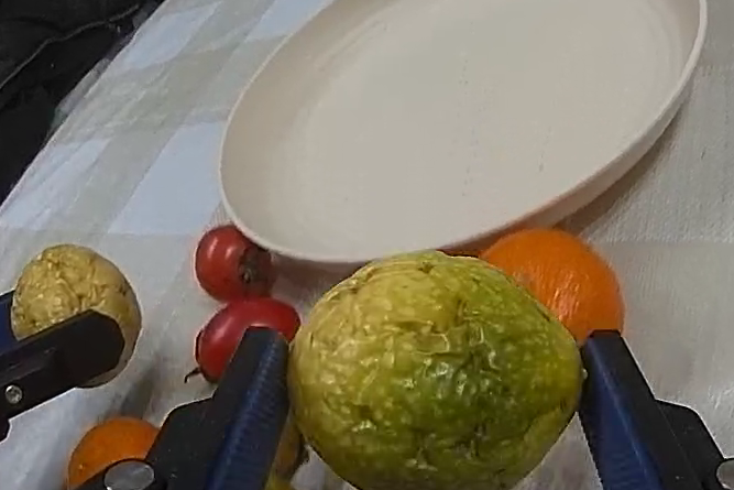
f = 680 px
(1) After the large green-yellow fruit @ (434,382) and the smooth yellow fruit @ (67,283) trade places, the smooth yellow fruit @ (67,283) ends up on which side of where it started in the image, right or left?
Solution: right
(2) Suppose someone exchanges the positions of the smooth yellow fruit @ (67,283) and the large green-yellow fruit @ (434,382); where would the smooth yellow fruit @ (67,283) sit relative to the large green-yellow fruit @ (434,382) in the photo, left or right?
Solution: right
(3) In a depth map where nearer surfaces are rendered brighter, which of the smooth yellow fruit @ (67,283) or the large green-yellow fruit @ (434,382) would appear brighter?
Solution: the large green-yellow fruit
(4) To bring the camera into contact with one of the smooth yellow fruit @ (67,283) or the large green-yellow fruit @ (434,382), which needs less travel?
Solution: the large green-yellow fruit
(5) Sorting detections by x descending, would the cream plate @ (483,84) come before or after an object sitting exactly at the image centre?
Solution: before
